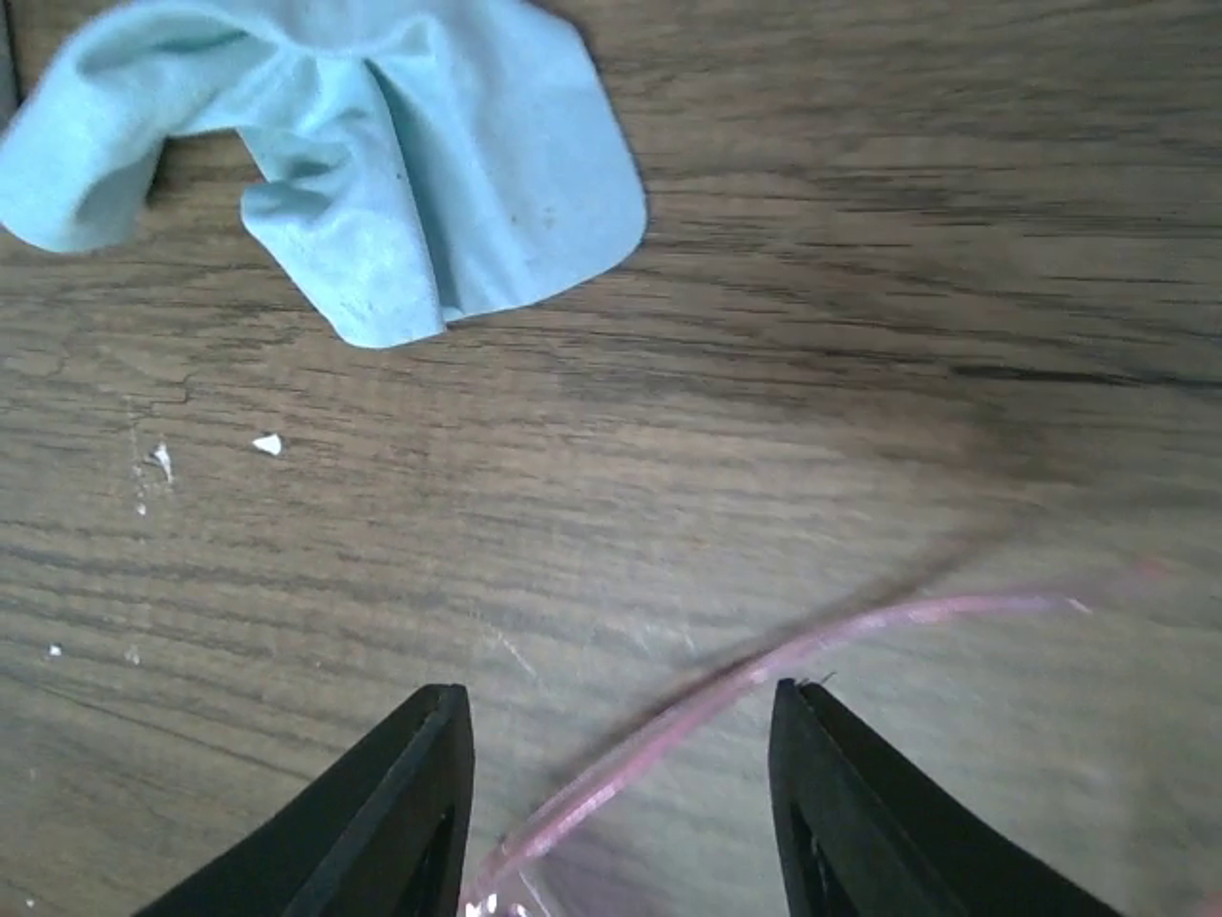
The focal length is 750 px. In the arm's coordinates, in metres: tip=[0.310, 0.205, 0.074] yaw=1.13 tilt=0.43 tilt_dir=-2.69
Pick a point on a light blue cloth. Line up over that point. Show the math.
Light blue cloth: at (440, 148)
Going straight down, the gripper lands at: (717, 583)
Error right in the picture: about -0.054 m
Error up in the picture: about 0.084 m
Picture right, in the arm's axes = (cos(yaw), sin(yaw)) = (cos(1.13), sin(1.13)) = (0.427, 0.904)
Picture up, in the arm's axes = (-sin(yaw), cos(yaw)) = (-0.904, 0.427)
Move = error right * picture right + error up * picture up = -0.054 * (0.427, 0.904) + 0.084 * (-0.904, 0.427) = (-0.099, -0.013) m
Target = tip + move = (0.310, 0.205) + (-0.099, -0.013) = (0.211, 0.192) m
Distance to move = sqrt((-0.099)^2 + (-0.013)^2) = 0.100 m
Already lined up (within 0.02 m)? 0.100 >= 0.02, so no
